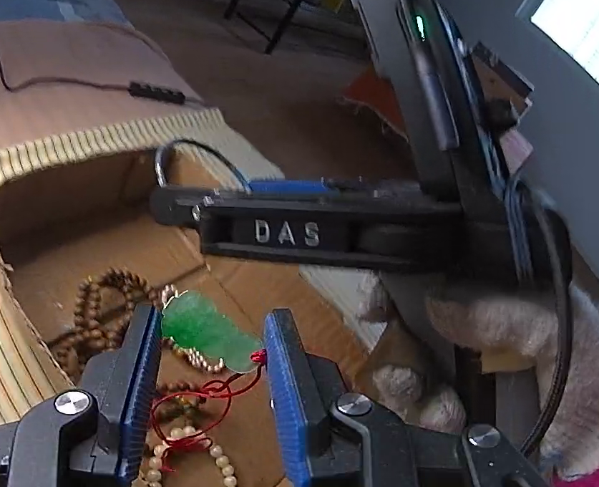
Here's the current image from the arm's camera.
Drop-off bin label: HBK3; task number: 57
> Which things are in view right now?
I can see a green pendant with a red cord, brown and pale beads, a cardboard box, a gloved hand, a black cable and my gripper.
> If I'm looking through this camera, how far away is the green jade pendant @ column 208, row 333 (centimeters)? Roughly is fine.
12 cm
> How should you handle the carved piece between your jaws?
Gently, without squeezing too hard.
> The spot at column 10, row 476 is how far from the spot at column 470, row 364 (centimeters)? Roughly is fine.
16 cm
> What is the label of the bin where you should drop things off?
The drop-off bin label is HBK3.
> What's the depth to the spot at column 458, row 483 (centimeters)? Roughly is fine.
7 cm
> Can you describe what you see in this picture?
A gripper with blue-lined jaws is holding a green pendant on a red cord above a cardboard box containing beaded strings, with a gloved hand at the right.
